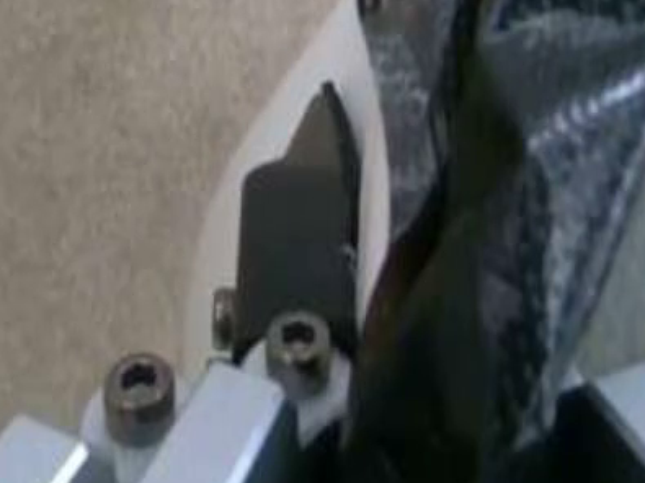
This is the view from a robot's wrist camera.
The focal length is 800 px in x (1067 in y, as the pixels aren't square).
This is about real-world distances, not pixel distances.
how far apart pixel x=200, y=0 and pixel x=309, y=152
Approximately 394 mm.
Is it the case that pixel x=309, y=152 is closer to the camera than pixel x=200, y=0? Write 1 for yes and 0 for no.
1
Work out how far pixel x=311, y=416 is from the camera's viewpoint.
Its depth is about 98 mm.
Please report the distance between the lens and pixel x=103, y=2.
About 450 mm from the camera.
I want to know how far pixel x=286, y=5 is from the camera.
Close to 543 mm.
Work out how far pixel x=208, y=67 is from the camera's viewpoint.
About 490 mm from the camera.
